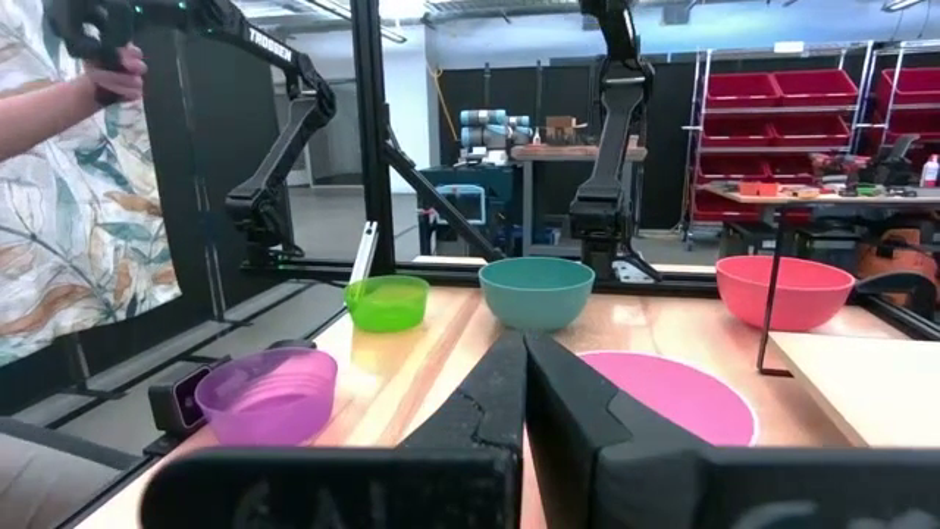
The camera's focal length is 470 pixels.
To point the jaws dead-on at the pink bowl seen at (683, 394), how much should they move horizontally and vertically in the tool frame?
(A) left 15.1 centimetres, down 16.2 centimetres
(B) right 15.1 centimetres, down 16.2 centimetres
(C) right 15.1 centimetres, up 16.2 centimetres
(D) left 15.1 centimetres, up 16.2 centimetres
(B) right 15.1 centimetres, down 16.2 centimetres
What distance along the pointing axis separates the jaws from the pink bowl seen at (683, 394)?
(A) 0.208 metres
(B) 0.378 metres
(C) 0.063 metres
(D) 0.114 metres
(A) 0.208 metres
